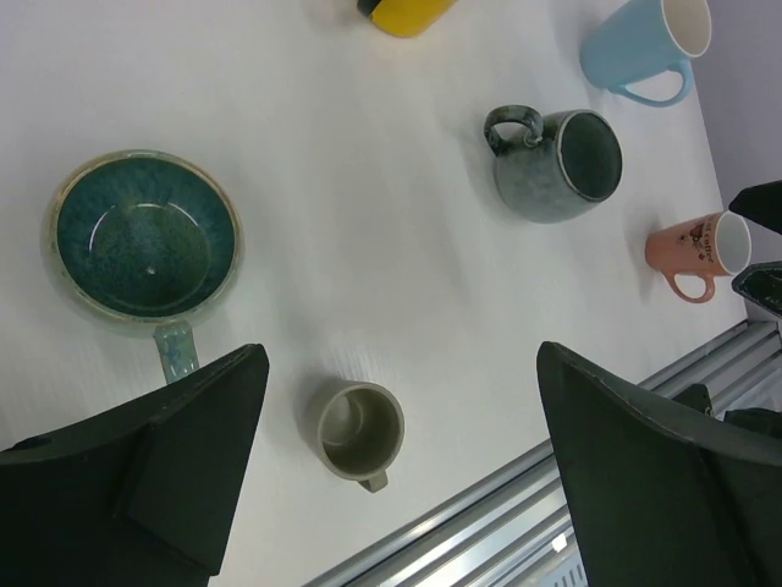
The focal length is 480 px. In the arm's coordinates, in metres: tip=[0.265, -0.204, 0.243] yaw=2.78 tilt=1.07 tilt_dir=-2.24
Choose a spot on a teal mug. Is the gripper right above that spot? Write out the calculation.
Teal mug: pixel (142, 235)
Where the gripper would land: (255, 354)
Error right in the picture ≈ -0.078 m
Error up in the picture ≈ 0.077 m
Picture right, in the arm's axes = (cos(yaw), sin(yaw)) = (cos(2.78), sin(2.78)) = (-0.935, 0.354)
Picture up, in the arm's axes = (-sin(yaw), cos(yaw)) = (-0.354, -0.935)
Move = error right × picture right + error up × picture up = -0.078 × (-0.935, 0.354) + 0.077 × (-0.354, -0.935) = (0.046, -0.100) m
Goal = tip + move = (0.265, -0.204) + (0.046, -0.100) = (0.311, -0.304) m
Length of the move = √(0.046² + (-0.100)²) = 0.110 m
Lined up (within 0.02 m)? 0.110 ≥ 0.02, so no
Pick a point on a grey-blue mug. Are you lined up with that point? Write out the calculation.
Grey-blue mug: pixel (557, 165)
Where the gripper would land: (255, 354)
Error right in the picture ≈ 0.218 m
Error up in the picture ≈ 0.152 m
Picture right, in the arm's axes = (cos(yaw), sin(yaw)) = (cos(2.78), sin(2.78)) = (-0.935, 0.354)
Picture up, in the arm's axes = (-sin(yaw), cos(yaw)) = (-0.354, -0.935)
Move = error right × picture right + error up × picture up = 0.218 × (-0.935, 0.354) + 0.152 × (-0.354, -0.935) = (-0.258, -0.065) m
Goal = tip + move = (0.265, -0.204) + (-0.258, -0.065) = (0.007, -0.269) m
Length of the move = √((-0.258)² + (-0.065)²) = 0.266 m
Lined up (within 0.02 m)? 0.266 ≥ 0.02, so no
